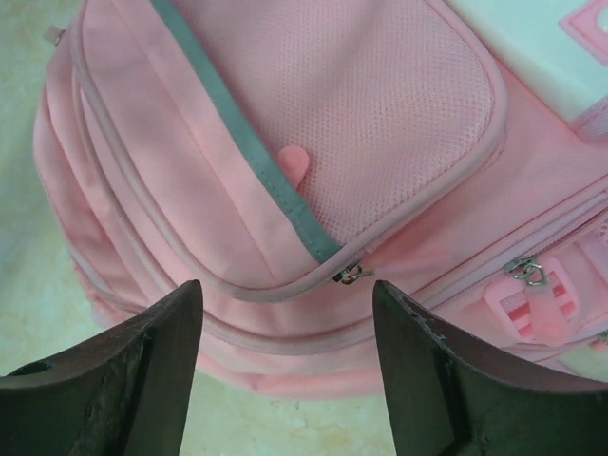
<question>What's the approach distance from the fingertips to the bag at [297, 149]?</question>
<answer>5.5 centimeters</answer>
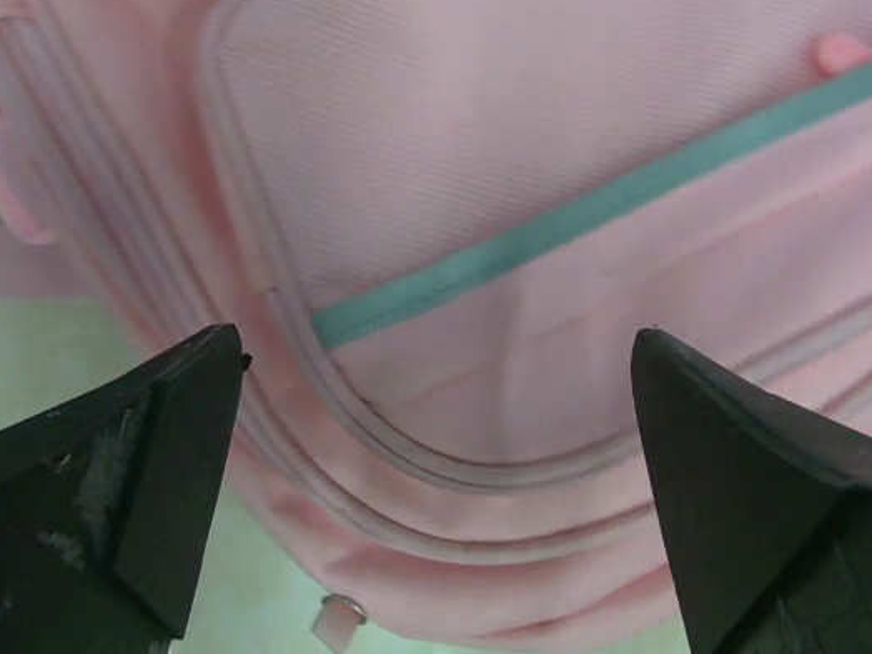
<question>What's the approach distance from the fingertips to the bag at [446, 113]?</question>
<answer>7.0 centimeters</answer>
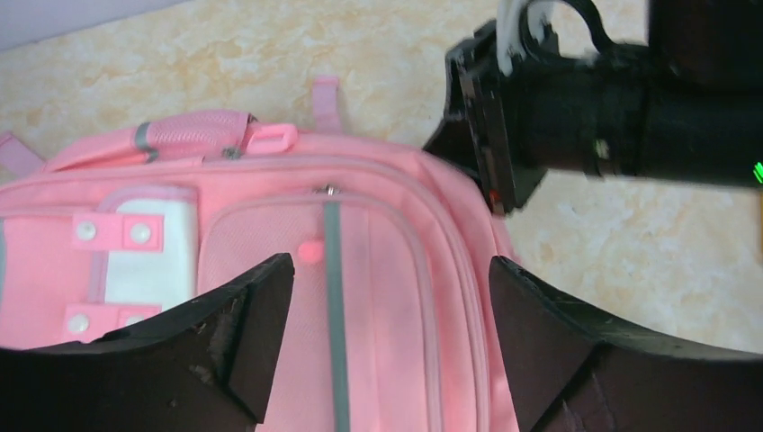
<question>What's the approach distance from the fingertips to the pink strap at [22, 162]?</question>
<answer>19.8 centimeters</answer>
